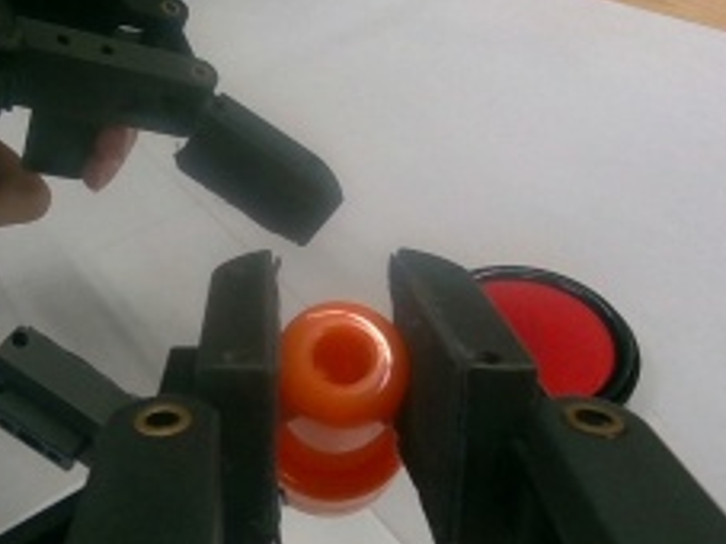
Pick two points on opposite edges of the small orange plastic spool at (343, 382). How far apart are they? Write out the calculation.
Real size: about 3.0 cm
Edges: (343, 302), (343, 513)
Size in pixels = 513 - 302 = 211 px
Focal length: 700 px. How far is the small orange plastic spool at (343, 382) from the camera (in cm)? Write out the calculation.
Depth = focal length * real size / size in pixels = 700 * 3.0 / 211 = 10.0 cm
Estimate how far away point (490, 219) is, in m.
0.281
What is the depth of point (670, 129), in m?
0.312
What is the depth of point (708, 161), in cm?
29.1
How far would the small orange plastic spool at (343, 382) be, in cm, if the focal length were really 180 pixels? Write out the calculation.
Depth = focal length * real size / size in pixels = 180 * 3.0 / 211 = 2.6 cm
